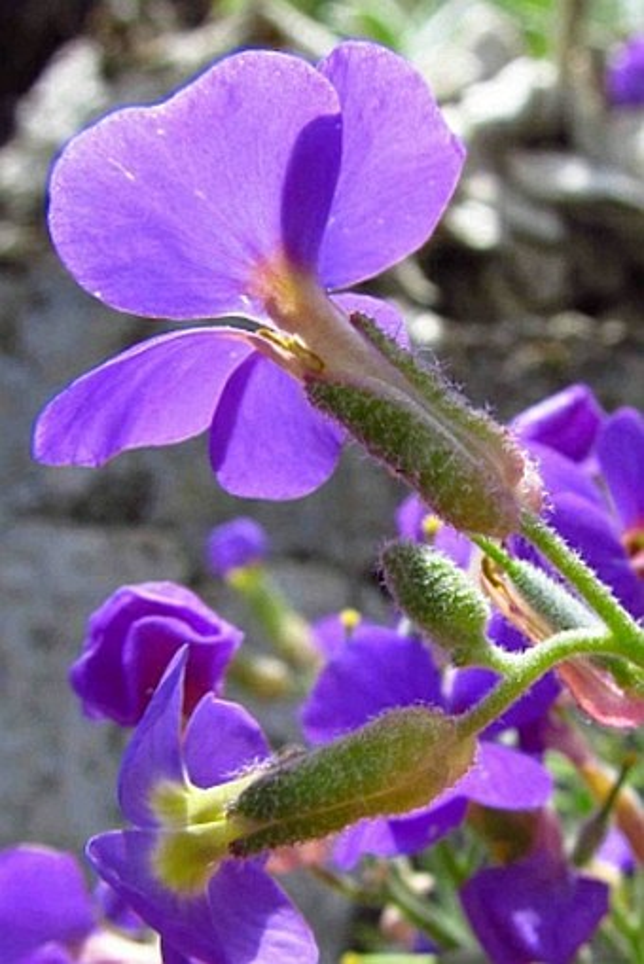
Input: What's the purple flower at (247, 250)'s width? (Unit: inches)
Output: That'd be about 0.6 inches.
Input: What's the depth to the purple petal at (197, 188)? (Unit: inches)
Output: Maybe 3.3 inches.
